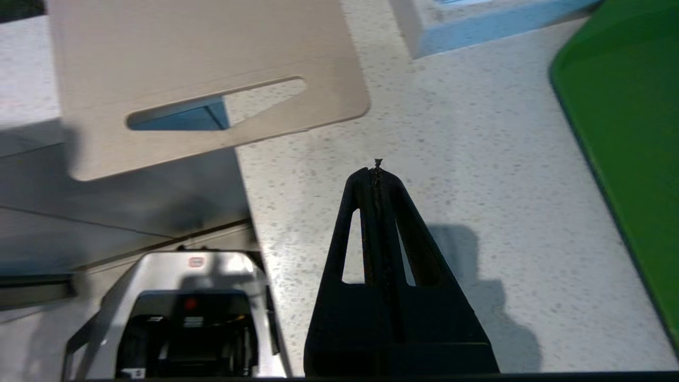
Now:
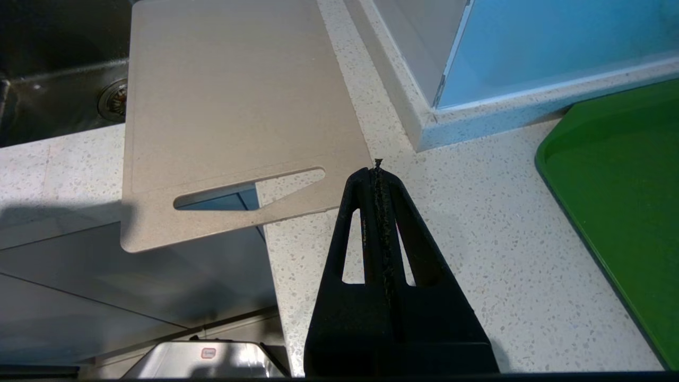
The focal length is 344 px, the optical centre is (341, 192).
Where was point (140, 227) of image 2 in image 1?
[88, 151]
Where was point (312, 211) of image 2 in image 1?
[291, 130]
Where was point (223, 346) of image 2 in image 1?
[210, 255]
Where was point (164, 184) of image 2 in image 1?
[111, 98]
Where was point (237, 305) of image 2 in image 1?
[221, 216]
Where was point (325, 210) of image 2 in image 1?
[307, 130]
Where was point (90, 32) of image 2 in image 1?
out of view
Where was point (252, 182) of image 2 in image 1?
[220, 95]
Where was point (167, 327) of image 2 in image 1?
[152, 238]
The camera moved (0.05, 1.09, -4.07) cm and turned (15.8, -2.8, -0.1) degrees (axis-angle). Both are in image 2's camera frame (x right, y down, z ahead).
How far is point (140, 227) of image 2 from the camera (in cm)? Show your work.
Match in image 1: (88, 151)
Lens distortion: small
Without the rotation = (88, 151) rotated by (-15.8, 2.8, 0.1) degrees = (112, 246)
Disparity in x = 112 - 140 = -28 px
Pixels from centre = 112 - 341 = -229 px
Depth = (focal length * move right - pixels from centre * move ahead) / disparity = (344 * 0.05 - (-229) * (-4.07)) / (-28) = (17.2 - 932.03) / (-28) = -914.83 / (-28) = 32.7 cm
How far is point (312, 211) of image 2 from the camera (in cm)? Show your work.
Match in image 1: (291, 130)
Lens distortion: small
Without the rotation = (291, 130) rotated by (-15.8, 2.8, 0.1) degrees = (309, 226)
Disparity in y = 226 - 211 = 15 px
Pixels from centre = 226 - 192 = 34 px
Depth = (focal length * move down - pixels from centre * move ahead) / disparity = (344 * 1.09 - 34 * (-4.07)) / 15 = (374.96 - (-138.38)) / 15 = 513.34 / 15 = 34.2 cm
